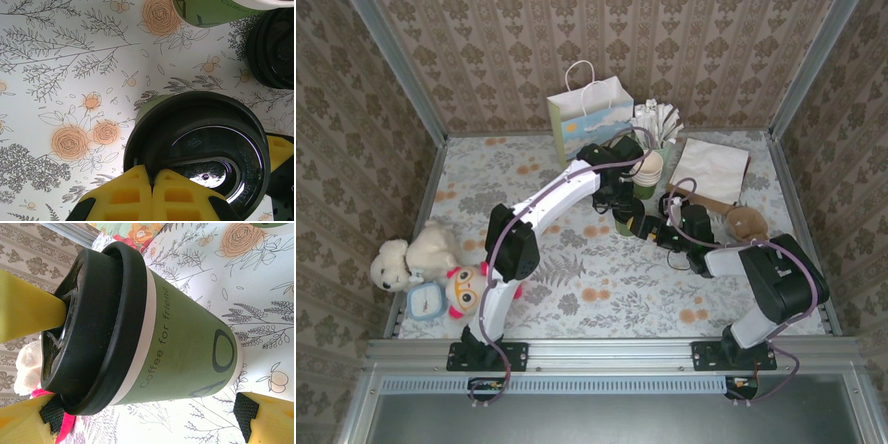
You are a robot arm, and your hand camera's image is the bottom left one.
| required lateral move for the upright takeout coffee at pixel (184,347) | right |
